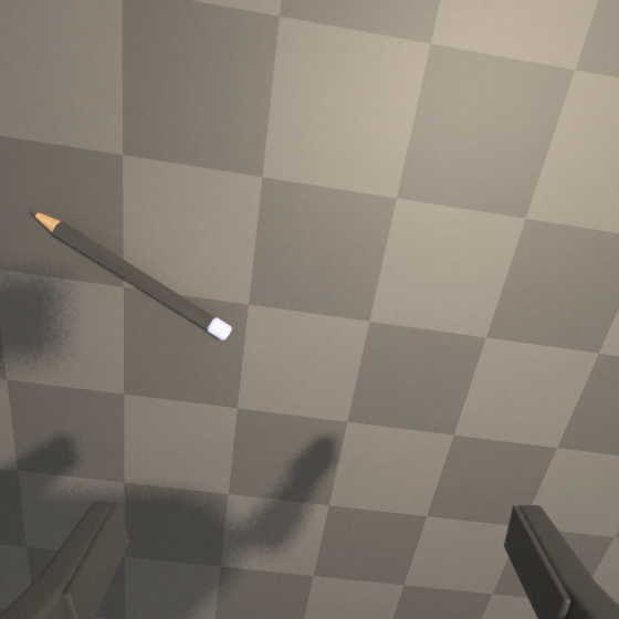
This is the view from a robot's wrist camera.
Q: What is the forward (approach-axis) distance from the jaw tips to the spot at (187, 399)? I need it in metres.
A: 0.102m.
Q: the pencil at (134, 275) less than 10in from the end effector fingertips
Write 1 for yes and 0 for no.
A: 1
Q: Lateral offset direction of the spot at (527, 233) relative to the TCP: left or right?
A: Right.
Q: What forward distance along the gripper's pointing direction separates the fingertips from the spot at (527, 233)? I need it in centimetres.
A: 10.6cm.
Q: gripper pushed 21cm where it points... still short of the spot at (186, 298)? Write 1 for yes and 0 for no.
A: 0
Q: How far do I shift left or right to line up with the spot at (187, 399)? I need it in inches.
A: 2.7in to the left.
